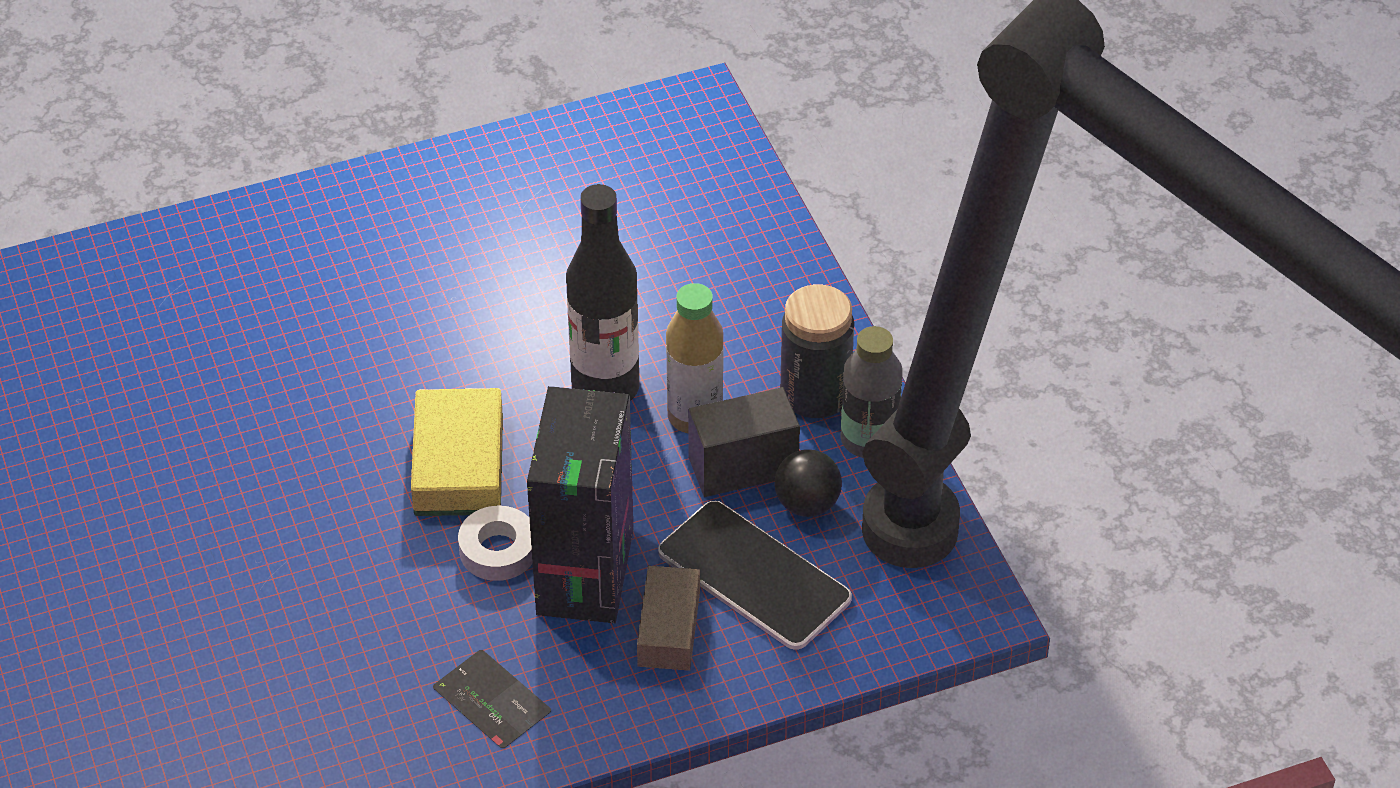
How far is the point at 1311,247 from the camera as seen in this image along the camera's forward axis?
201.5 centimetres

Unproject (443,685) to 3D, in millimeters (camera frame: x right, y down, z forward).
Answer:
(-207, 235, 2470)

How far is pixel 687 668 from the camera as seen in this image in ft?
8.127

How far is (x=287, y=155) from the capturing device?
4001 millimetres

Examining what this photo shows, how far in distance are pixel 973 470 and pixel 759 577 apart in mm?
1146

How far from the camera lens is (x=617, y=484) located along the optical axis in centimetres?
242.4

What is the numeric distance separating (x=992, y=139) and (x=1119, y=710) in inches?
54.52

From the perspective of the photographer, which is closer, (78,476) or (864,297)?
(78,476)

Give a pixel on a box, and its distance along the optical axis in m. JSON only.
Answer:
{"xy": [581, 504], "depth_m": 2.400}

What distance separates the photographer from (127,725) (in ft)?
8.023

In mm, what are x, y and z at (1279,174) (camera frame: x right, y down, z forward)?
(753, -285, 3974)

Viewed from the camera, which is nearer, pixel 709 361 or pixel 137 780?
pixel 137 780

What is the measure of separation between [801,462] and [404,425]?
35.7 cm

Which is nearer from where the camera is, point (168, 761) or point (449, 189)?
point (168, 761)

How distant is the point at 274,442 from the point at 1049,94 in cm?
86.2

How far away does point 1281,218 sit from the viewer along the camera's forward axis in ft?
6.641

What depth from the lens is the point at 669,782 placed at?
10.991 feet

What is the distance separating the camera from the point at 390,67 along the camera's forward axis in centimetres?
411.3

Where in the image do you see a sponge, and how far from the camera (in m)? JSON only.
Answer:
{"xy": [456, 451], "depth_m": 2.587}
